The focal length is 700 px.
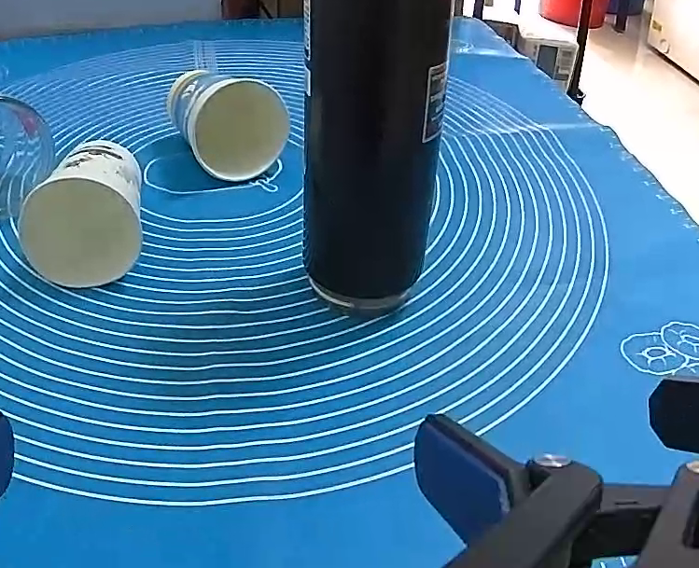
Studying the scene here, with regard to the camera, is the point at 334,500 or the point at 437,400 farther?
the point at 437,400

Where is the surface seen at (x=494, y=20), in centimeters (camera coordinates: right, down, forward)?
(21.1, -36.0, 91.1)

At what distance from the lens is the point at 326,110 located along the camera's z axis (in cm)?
30.0

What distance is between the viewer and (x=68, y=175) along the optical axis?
34.0cm

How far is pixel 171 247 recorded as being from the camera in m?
0.404

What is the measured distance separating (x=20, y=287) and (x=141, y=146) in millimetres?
175

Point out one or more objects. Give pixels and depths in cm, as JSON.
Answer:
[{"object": "ringed blue silicone mat", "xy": [216, 393], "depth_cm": 31.7}]

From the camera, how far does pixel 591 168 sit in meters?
0.515

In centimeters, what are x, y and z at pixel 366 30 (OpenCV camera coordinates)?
(0.9, -10.2, 27.1)

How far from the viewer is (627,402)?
32.9cm

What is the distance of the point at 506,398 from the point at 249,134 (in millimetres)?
242

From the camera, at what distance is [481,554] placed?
0.247ft

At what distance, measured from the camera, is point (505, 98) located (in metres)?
0.606

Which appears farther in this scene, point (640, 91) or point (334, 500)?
point (640, 91)

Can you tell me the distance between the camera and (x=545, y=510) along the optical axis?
86 millimetres

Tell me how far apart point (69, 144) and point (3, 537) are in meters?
0.345

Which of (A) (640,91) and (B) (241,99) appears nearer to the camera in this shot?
(B) (241,99)

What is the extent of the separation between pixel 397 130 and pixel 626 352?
176 mm
